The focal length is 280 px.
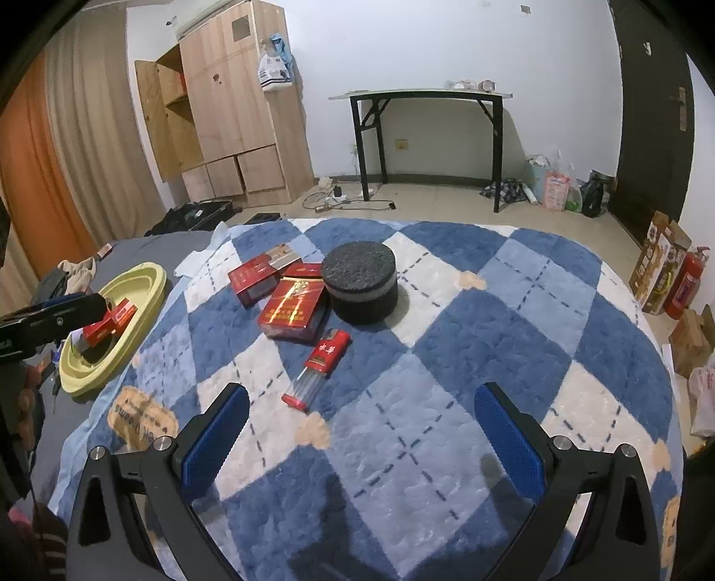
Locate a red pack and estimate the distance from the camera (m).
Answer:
(293, 310), 0.291 m

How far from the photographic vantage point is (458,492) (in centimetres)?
15.9

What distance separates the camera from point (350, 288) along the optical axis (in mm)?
253

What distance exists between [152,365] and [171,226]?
1894mm

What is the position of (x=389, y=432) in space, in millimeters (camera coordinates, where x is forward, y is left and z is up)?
(206, -27, -101)

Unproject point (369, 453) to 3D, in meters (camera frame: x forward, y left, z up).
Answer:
(0.197, -0.010, -0.115)

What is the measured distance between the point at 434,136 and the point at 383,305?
1996 mm

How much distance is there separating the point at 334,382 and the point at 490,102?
200.9 cm

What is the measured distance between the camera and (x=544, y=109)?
1264 millimetres

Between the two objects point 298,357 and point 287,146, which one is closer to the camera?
point 298,357

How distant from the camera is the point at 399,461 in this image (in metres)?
0.187

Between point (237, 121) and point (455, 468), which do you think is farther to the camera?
point (237, 121)

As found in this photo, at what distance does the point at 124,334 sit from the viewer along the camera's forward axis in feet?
1.138

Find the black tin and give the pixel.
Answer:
(360, 286)

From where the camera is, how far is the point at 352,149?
1991 millimetres

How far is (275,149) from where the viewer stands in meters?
1.711

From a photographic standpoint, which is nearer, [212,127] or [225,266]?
[225,266]

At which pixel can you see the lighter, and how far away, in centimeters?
(320, 369), 25.6 centimeters

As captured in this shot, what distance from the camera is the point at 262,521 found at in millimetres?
167

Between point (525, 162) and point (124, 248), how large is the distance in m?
2.395
